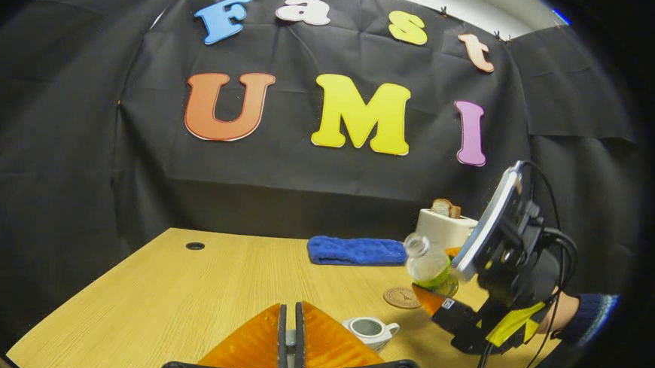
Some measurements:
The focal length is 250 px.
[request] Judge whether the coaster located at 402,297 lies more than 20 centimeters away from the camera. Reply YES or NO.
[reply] YES
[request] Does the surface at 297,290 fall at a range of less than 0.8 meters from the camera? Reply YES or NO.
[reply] YES
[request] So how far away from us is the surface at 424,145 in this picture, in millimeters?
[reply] 795 millimeters
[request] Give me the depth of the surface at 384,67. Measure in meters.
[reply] 0.780 meters
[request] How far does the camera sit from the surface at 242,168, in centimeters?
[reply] 68.7 centimeters
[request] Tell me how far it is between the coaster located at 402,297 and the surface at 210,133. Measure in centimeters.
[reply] 72.0 centimeters
